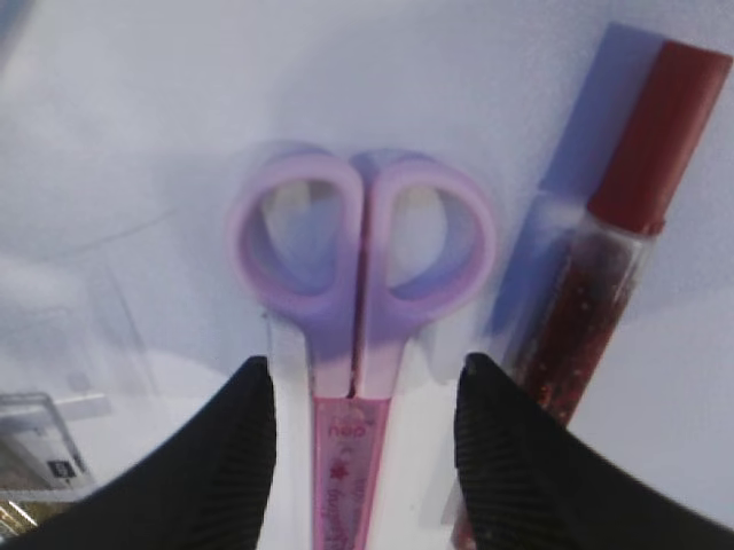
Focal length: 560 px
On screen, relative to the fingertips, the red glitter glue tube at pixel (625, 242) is higher.
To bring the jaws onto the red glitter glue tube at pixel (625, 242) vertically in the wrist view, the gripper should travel 32 millimetres up.
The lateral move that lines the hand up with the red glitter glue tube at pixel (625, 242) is 48 millimetres to the right.
